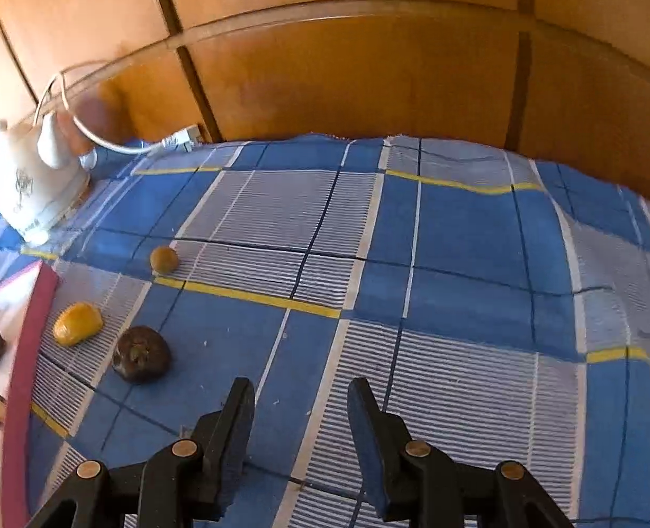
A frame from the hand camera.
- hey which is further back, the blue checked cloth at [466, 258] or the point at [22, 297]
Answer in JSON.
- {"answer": "point at [22, 297]"}
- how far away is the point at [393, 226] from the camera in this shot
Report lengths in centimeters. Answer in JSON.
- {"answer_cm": 25.7}
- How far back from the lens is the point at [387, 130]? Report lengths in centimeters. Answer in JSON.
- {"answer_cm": 35.9}
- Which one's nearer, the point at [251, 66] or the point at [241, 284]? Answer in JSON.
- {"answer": "point at [241, 284]"}
